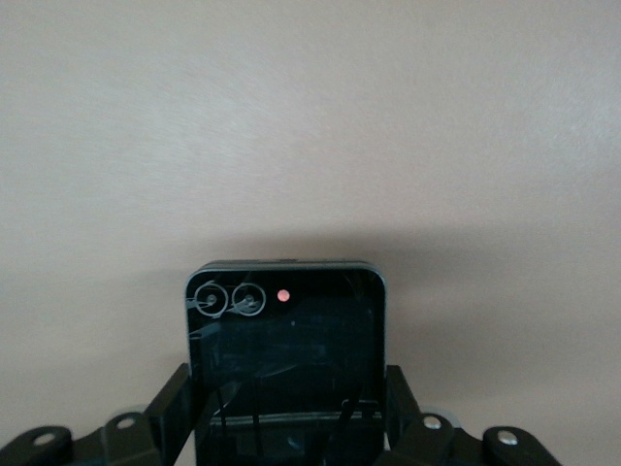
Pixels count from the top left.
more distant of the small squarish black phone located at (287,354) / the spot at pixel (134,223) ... the spot at pixel (134,223)
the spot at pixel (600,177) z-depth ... 0.205 m
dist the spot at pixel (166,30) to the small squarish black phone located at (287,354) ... 0.163 m
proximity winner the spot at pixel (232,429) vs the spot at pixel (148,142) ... the spot at pixel (232,429)
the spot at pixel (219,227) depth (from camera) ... 0.194 m
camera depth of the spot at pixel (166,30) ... 0.182 m
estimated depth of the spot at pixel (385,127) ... 0.194 m
